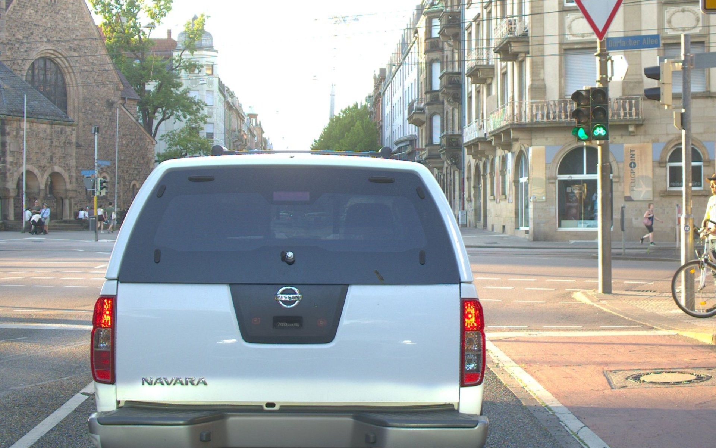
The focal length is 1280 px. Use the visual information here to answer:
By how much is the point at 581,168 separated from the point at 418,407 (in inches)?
2260

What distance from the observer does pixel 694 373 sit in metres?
10.9

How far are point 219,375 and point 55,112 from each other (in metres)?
75.2

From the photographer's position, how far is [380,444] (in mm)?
5431

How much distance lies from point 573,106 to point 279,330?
46012 mm

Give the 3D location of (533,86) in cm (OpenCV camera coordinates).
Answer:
(764, -565, 5488)

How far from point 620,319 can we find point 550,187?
116ft

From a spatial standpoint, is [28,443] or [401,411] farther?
[28,443]

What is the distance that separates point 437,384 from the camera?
5.48 meters

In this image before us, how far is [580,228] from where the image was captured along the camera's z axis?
5096 centimetres

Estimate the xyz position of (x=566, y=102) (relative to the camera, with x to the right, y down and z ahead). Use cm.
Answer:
(837, -459, 5067)

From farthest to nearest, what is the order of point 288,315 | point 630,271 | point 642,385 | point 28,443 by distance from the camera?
point 630,271
point 642,385
point 28,443
point 288,315

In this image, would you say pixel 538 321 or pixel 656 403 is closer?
pixel 656 403

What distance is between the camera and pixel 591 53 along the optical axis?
50.8 m

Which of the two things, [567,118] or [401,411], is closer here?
[401,411]

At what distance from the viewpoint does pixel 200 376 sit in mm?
5499

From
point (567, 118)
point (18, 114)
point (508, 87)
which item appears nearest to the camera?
point (567, 118)

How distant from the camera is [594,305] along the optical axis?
1822 cm

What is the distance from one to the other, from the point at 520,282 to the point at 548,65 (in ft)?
97.2

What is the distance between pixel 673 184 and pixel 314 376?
45647 mm

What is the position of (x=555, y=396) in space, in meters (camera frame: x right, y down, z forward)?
(1.59, 1.40, 10.16)

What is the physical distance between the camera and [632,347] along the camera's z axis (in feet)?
42.3

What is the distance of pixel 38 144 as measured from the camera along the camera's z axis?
238ft
